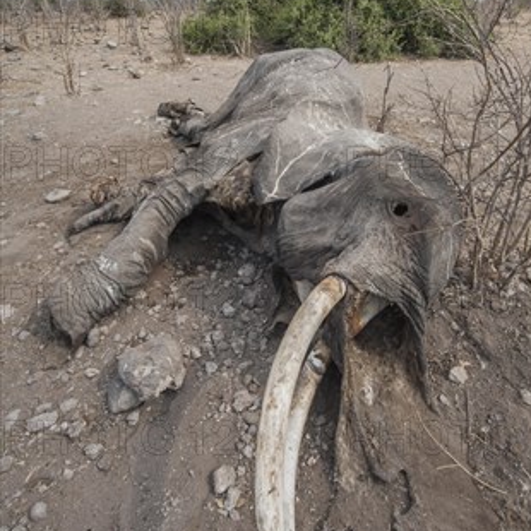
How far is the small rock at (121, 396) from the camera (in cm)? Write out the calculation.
Edges: (116, 378), (116, 415)
True size ≈ 16.1 cm
Apparent size = 415 - 378 = 37 px
Focal length ≈ 540 px
Distance = focal length × true size / apparent size = 540 × 16.1 / 37 = 235.0 cm
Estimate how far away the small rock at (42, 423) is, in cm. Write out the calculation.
Edges: (26, 427), (58, 417)
True size ≈ 14.5 cm
Apparent size = √((58 - 26)² + (427 - 417)²) = 34 px
Distance = focal length × true size / apparent size = 540 × 14.5 / 34 = 230.3 cm
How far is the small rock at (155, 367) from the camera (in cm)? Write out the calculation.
Edges: (118, 377), (182, 351)
True size ≈ 30.7 cm
Apparent size = √((182 - 118)² + (377 - 351)²) = 69 px
Distance = focal length × true size / apparent size = 540 × 30.7 / 69 = 240.3 cm
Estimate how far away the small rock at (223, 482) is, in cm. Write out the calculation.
Edges: (223, 464), (223, 495)
True size ≈ 11.9 cm
Apparent size = 495 - 464 = 31 px
Distance = focal length × true size / apparent size = 540 × 11.9 / 31 = 207.3 cm
